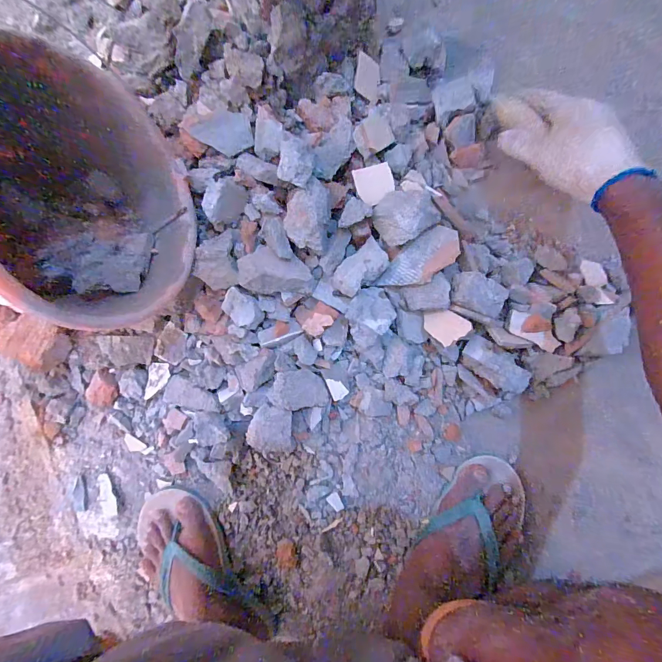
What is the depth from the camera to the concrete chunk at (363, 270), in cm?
44.5
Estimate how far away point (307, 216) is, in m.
0.403
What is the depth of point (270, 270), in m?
0.428
